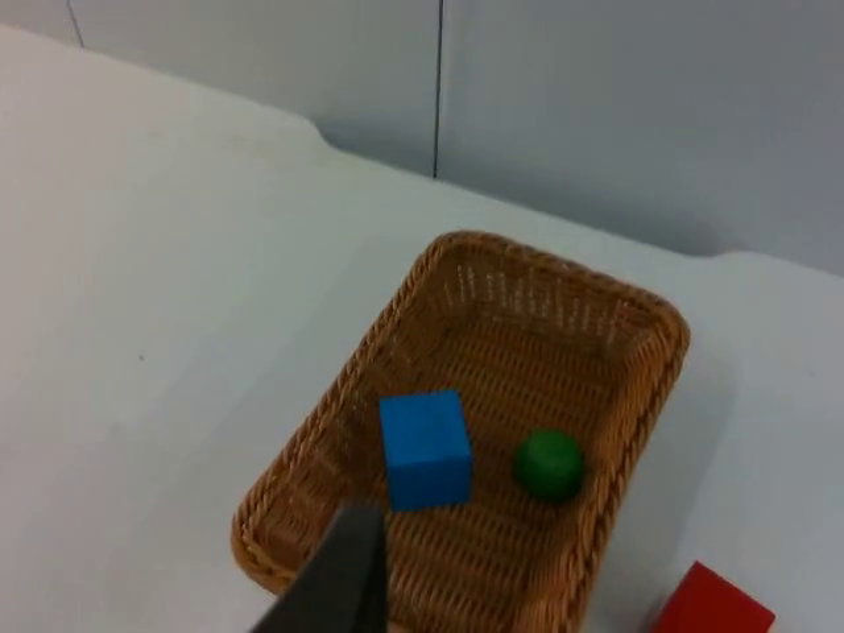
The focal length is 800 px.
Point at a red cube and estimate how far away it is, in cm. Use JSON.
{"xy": [712, 604], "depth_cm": 43.4}
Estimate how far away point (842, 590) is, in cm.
49.0
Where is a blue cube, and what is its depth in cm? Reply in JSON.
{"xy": [425, 449], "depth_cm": 46.6}
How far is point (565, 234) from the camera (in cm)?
68.1
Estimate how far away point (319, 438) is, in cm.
48.2
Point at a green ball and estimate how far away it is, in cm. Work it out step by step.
Location: (549, 464)
Endpoints: (549, 429), (549, 501)
Apparent size = 501 − 429 = 72 px
Physical size ≈ 4.4 cm
Distance = focal length × physical size ÷ apparent size = 800 × 4.4 ÷ 72 = 48.9 cm
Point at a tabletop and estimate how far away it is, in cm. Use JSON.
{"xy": [160, 263], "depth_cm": 65.1}
